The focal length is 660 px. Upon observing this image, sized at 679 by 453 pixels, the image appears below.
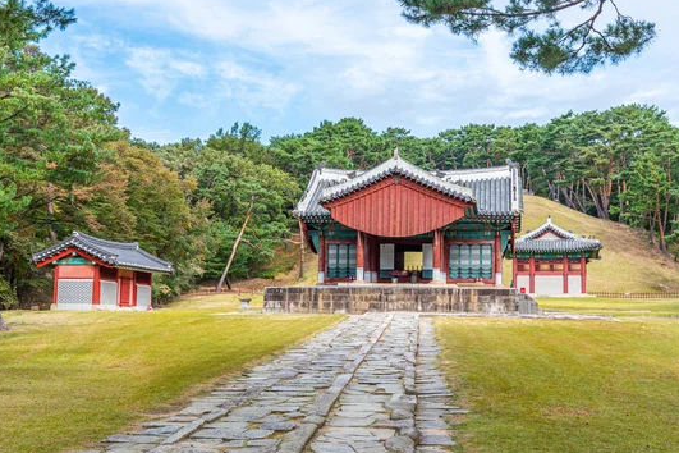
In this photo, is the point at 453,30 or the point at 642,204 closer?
the point at 453,30

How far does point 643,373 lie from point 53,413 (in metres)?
8.07

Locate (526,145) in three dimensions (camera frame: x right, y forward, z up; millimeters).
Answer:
(22393, 79261, 9741)

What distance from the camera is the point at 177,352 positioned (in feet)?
40.5

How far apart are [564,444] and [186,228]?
1698 inches

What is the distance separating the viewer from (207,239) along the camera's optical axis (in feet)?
161

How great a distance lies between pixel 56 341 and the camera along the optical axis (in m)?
15.2

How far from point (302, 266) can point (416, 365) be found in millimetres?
49864

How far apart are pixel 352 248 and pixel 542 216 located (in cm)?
4615

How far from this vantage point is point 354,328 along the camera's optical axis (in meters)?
16.0

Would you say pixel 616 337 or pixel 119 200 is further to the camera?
pixel 119 200

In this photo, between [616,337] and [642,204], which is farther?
[642,204]

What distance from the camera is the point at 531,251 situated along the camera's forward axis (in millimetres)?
47935

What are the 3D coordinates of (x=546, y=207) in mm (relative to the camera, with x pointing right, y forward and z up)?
(22810, 72821, 2043)

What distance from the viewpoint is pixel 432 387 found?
27.6 ft

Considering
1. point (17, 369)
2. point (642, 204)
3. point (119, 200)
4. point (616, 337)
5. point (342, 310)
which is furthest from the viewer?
point (642, 204)

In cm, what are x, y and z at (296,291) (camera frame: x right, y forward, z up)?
(-147, 2230, -218)

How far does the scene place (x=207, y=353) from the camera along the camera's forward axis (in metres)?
11.9

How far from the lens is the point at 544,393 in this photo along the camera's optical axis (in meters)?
8.07

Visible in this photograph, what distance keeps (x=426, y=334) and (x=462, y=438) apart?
8.83 metres

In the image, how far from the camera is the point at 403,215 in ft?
80.6

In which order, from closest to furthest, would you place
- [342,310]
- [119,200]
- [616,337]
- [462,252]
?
[616,337] < [342,310] < [462,252] < [119,200]

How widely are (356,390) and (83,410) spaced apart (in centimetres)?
312
